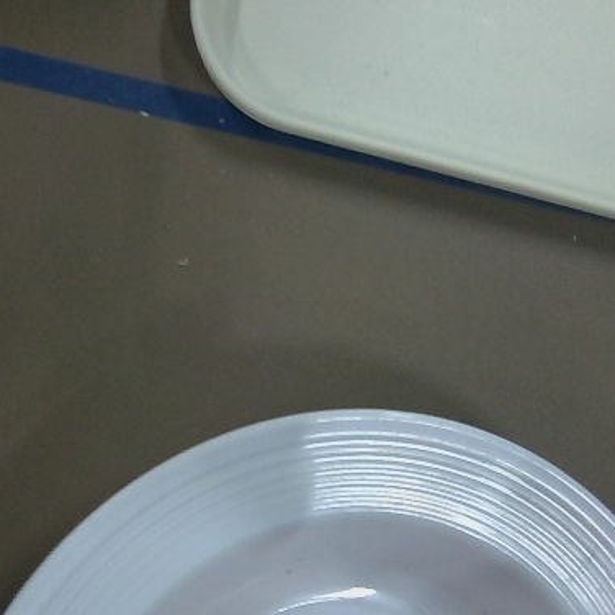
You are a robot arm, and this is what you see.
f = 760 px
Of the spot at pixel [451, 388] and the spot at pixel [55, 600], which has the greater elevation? the spot at pixel [55, 600]
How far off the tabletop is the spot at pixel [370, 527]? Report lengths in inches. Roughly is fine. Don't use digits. one inch
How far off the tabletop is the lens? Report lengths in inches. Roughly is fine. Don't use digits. nine inches
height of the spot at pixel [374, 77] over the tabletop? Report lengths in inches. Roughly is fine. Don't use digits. zero inches
